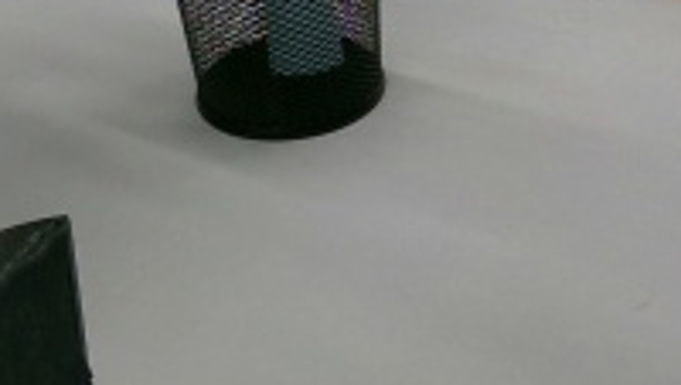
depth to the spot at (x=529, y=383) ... 19.4 centimeters
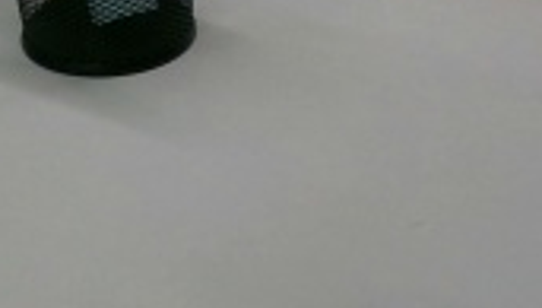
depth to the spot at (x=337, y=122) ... 27.6 centimeters
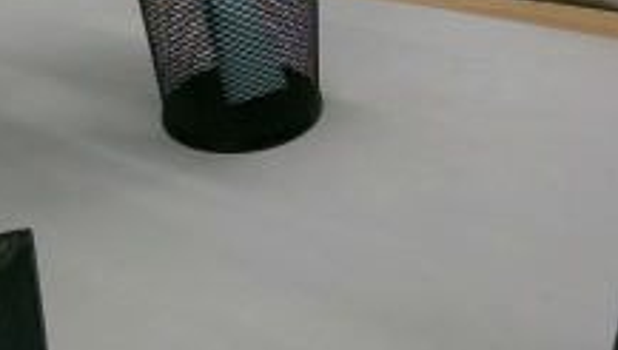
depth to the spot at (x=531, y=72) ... 34.4 centimeters
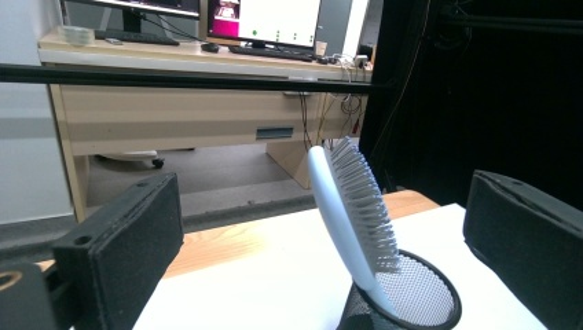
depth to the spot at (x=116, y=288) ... 6.1 centimeters
